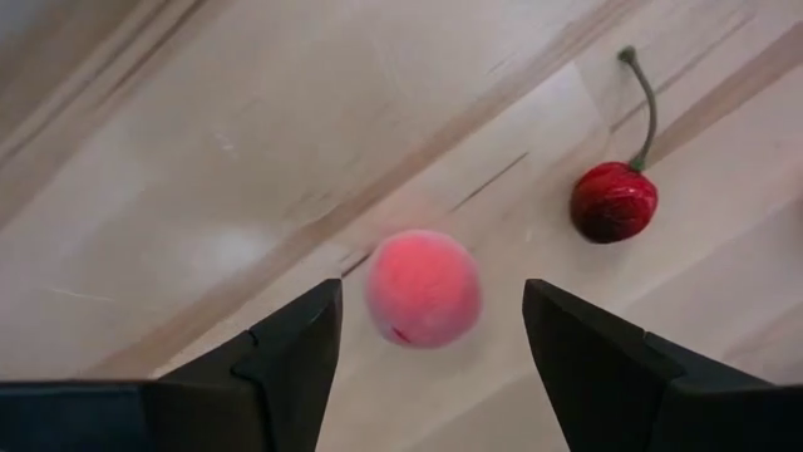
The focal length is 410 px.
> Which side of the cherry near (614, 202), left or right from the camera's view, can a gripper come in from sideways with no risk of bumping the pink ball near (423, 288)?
right
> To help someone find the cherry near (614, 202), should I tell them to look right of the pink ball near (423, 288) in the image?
yes
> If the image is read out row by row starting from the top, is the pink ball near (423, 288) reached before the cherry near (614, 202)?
no
